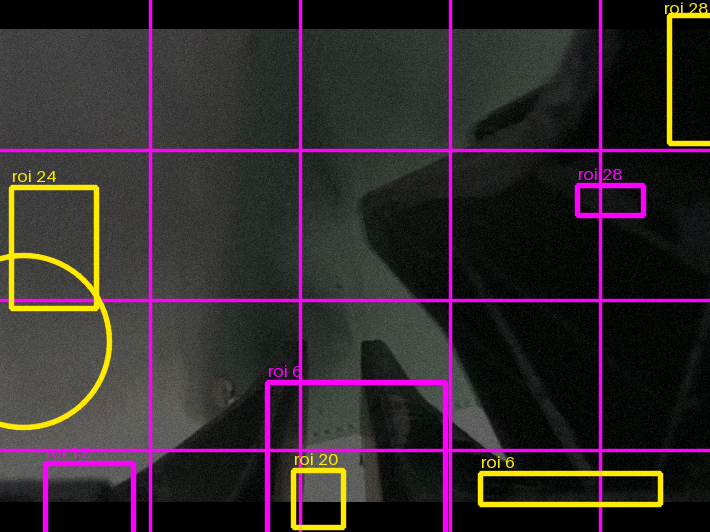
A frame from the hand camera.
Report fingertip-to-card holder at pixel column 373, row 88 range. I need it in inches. 2.2 inches
